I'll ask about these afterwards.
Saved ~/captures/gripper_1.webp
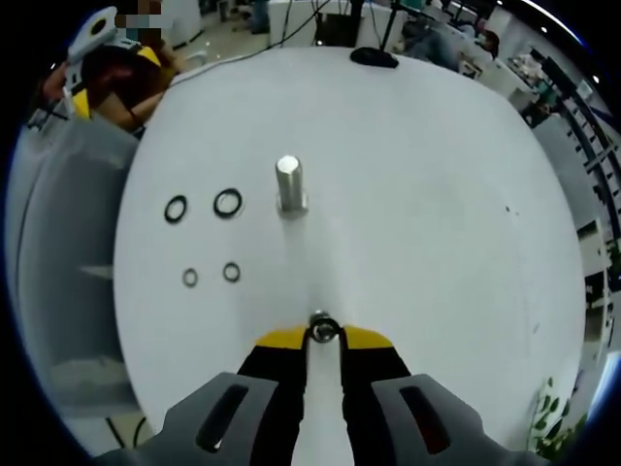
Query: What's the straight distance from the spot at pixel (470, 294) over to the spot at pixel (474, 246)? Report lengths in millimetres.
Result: 62 mm
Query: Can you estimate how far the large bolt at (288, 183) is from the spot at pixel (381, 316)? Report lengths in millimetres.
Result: 141 mm
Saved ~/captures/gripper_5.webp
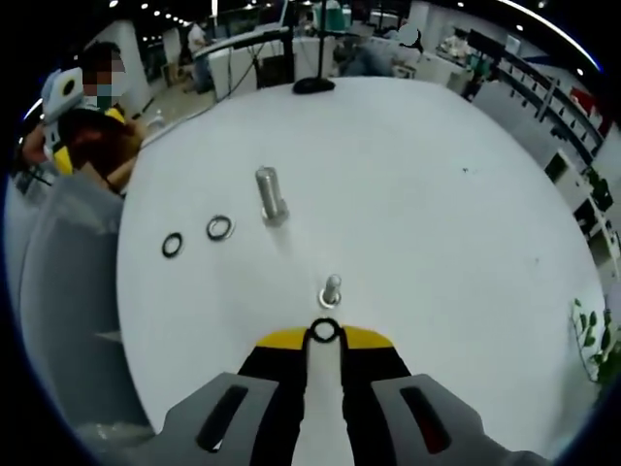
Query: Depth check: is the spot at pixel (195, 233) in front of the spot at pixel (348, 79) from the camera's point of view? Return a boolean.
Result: true
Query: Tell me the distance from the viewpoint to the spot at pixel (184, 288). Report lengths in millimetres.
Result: 183 mm
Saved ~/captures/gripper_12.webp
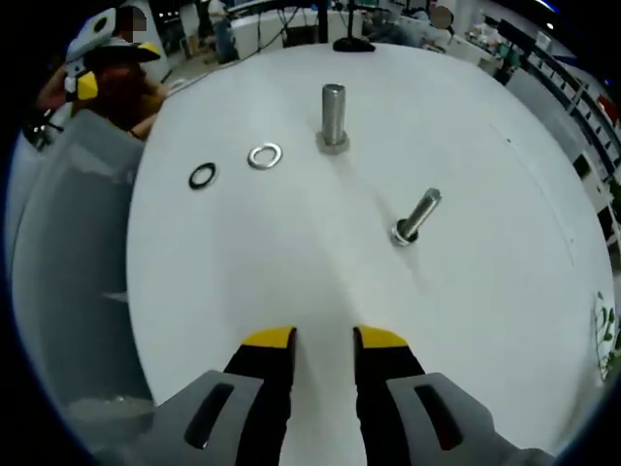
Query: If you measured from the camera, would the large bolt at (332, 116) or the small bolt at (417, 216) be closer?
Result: the small bolt
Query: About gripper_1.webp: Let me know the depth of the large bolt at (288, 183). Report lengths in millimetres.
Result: 152 mm
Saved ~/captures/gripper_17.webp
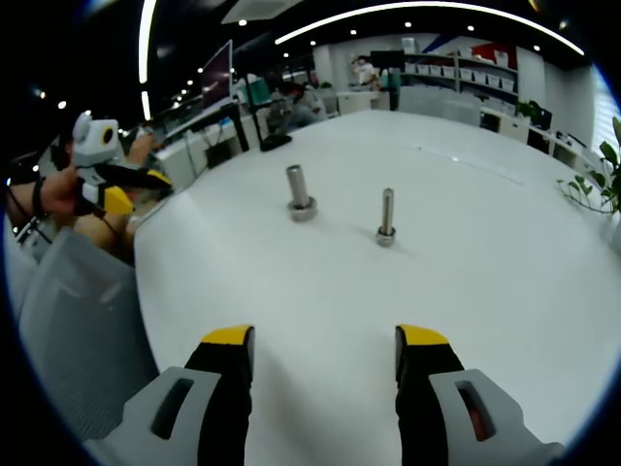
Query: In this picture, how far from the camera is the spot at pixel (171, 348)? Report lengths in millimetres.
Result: 138 mm
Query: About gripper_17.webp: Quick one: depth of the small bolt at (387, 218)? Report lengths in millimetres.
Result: 182 mm
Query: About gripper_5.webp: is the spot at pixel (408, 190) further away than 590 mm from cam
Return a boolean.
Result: false
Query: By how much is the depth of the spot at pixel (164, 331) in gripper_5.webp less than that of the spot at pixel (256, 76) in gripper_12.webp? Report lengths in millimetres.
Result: 122 mm
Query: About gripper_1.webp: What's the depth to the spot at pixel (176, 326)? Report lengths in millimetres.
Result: 157 mm
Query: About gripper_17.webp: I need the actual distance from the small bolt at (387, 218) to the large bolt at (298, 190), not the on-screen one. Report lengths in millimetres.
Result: 110 mm
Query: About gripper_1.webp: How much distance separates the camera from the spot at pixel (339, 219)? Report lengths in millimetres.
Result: 200 mm
